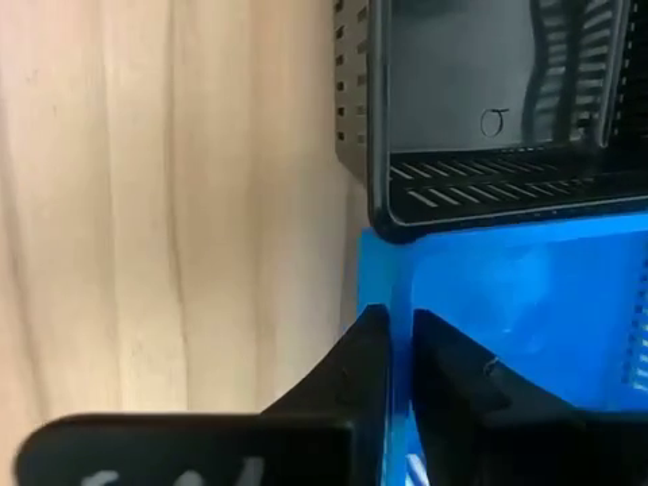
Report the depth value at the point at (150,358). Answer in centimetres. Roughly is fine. roughly 15 centimetres
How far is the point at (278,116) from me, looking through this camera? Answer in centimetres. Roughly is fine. roughly 15 centimetres
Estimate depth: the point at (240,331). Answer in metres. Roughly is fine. roughly 0.16 metres
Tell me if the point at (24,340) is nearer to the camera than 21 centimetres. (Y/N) Y
